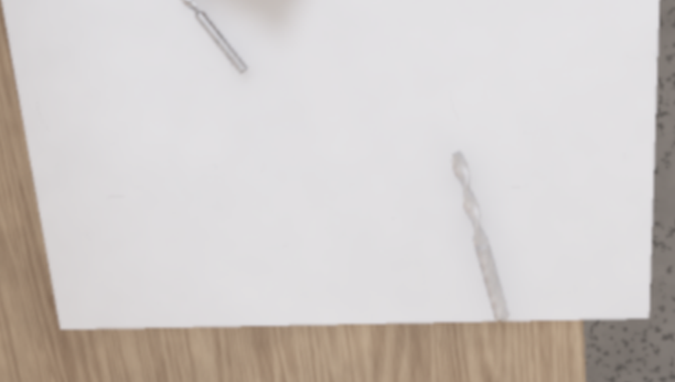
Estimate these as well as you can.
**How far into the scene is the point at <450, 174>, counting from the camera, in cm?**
About 37.9 cm

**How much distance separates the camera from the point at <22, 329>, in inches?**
About 17.3 in

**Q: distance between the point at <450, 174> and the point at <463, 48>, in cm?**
About 5.8 cm

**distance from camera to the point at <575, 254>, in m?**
About 0.376 m

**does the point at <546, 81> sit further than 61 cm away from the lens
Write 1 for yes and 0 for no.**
0

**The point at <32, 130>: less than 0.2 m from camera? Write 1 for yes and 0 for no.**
0

